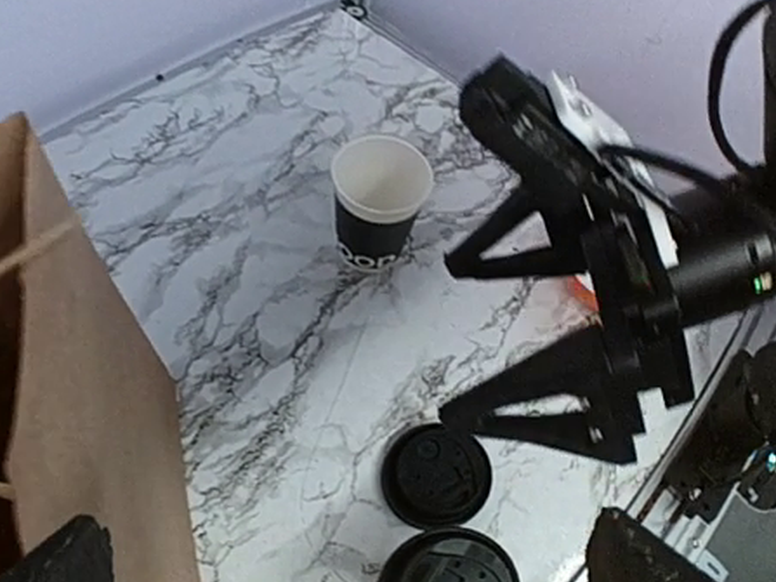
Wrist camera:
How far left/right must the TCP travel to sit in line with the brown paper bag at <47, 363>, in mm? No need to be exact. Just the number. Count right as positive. -104
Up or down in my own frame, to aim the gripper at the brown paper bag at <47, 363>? down
